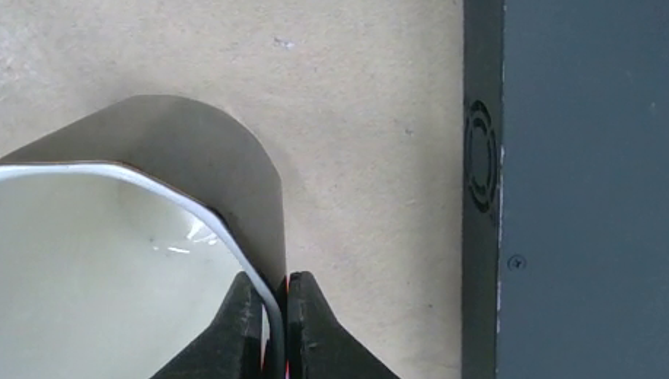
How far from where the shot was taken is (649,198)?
202 mm

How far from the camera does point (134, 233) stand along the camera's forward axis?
0.659 feet

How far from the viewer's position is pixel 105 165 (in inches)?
4.50

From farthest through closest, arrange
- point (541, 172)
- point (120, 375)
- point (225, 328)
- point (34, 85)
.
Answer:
point (34, 85), point (541, 172), point (120, 375), point (225, 328)

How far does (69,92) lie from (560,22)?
0.163 m

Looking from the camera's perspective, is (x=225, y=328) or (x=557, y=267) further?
(x=557, y=267)

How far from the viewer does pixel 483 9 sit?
0.202 meters

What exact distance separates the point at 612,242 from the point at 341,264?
9.5 centimetres

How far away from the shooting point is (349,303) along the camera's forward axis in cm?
25.1

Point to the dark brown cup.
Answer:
[163, 156]

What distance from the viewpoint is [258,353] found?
0.303ft

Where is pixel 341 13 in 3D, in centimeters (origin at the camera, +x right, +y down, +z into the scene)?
(0.2, -6.0, 22.3)

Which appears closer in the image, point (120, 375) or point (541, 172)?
point (120, 375)

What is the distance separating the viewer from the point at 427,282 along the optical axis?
0.826 ft

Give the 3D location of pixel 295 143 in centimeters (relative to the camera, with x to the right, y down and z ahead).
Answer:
(-1.5, -1.7, 23.3)

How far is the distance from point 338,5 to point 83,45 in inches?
3.55

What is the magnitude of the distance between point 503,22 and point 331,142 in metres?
0.075

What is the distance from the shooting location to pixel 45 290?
0.161 m
